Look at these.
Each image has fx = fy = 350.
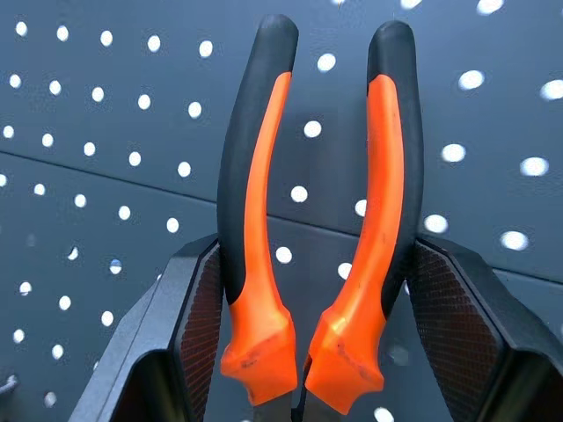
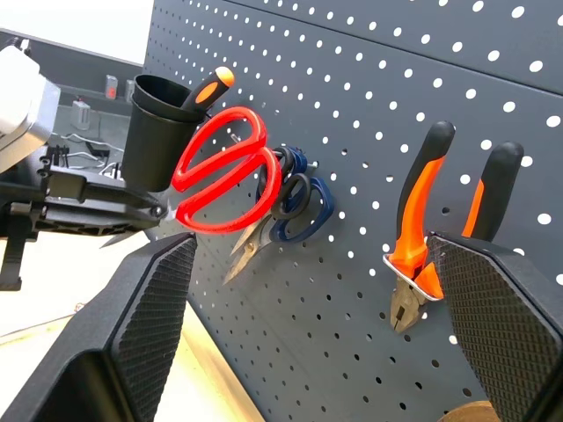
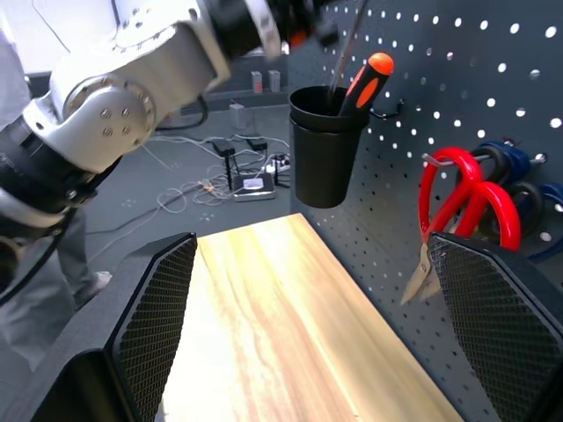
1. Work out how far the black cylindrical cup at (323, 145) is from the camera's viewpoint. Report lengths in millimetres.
323
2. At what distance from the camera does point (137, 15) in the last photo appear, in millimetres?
209
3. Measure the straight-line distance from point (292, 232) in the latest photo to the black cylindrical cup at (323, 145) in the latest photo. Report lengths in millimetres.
318
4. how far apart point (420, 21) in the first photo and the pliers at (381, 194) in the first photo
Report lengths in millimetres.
79
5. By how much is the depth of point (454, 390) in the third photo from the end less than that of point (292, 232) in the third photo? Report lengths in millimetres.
555
